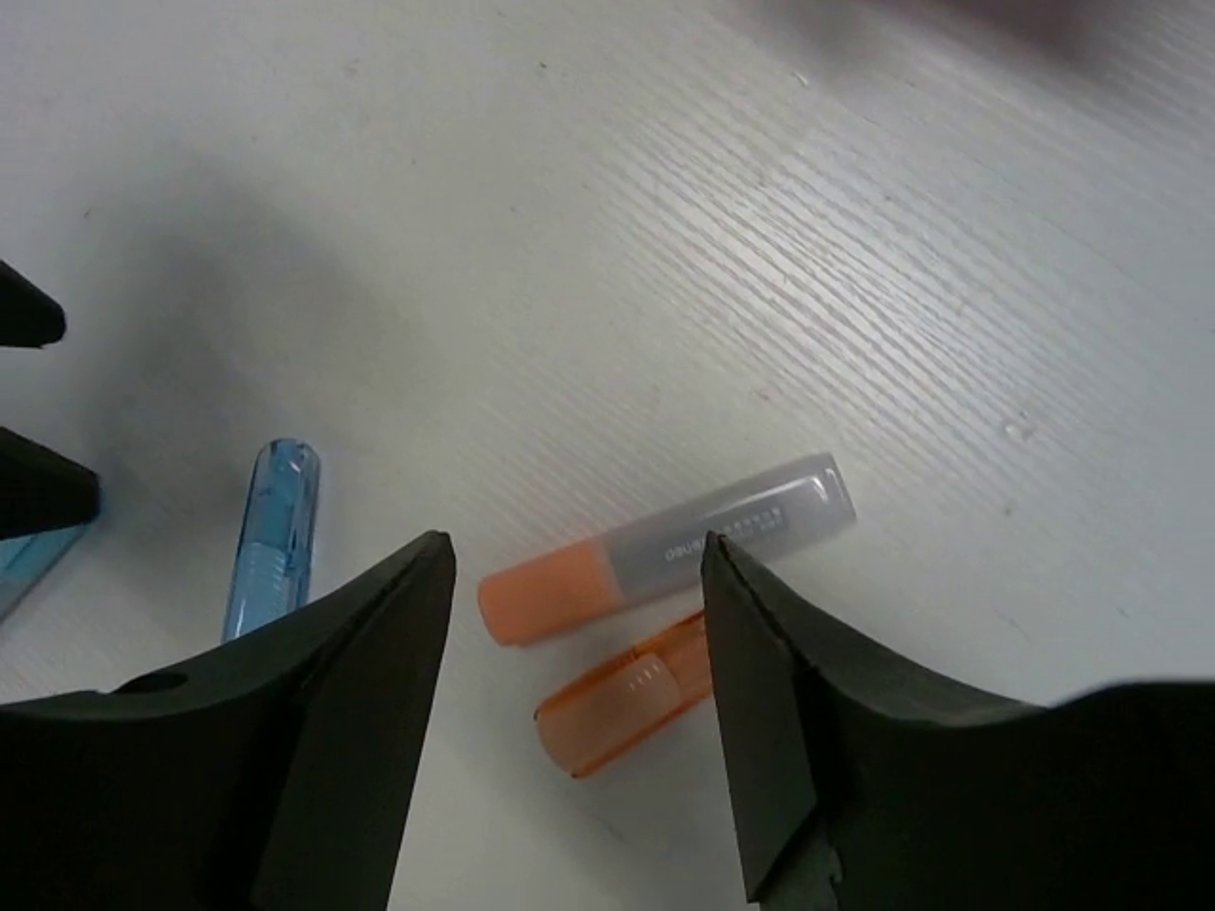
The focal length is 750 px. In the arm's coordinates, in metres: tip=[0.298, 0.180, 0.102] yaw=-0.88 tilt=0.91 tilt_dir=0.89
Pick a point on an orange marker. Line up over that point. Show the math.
Orange marker: pixel (631, 697)
Going straight down, the gripper lands at: (649, 522)
Error right in the picture: about -0.005 m
Error up in the picture: about -0.054 m
Picture right, in the arm's axes = (cos(yaw), sin(yaw)) = (cos(-0.88), sin(-0.88)) = (0.637, -0.771)
Picture up, in the arm's axes = (-sin(yaw), cos(yaw)) = (0.771, 0.637)
Move = error right * picture right + error up * picture up = -0.005 * (0.637, -0.771) + (-0.054) * (0.771, 0.637) = (-0.045, -0.031) m
New position = tip + move = (0.298, 0.180) + (-0.045, -0.031) = (0.253, 0.149) m
Distance to move = sqrt((-0.045)^2 + (-0.031)^2) = 0.055 m
Lined up to begin with (within 0.02 m)? 0.055 >= 0.02, so no
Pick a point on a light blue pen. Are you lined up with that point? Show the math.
Light blue pen: pixel (272, 574)
Going straight down, the gripper lands at: (649, 522)
Error right in the picture: about -0.133 m
Error up in the picture: about -0.023 m
Picture right, in the arm's axes = (cos(yaw), sin(yaw)) = (cos(-0.88), sin(-0.88)) = (0.637, -0.771)
Picture up, in the arm's axes = (-sin(yaw), cos(yaw)) = (0.771, 0.637)
Move = error right * picture right + error up * picture up = -0.133 * (0.637, -0.771) + (-0.023) * (0.771, 0.637) = (-0.102, 0.088) m
New position = tip + move = (0.298, 0.180) + (-0.102, 0.088) = (0.196, 0.268) m
Distance to move = sqrt((-0.102)^2 + 0.088^2) = 0.135 m
Lined up (within 0.02 m)? 0.135 >= 0.02, so no
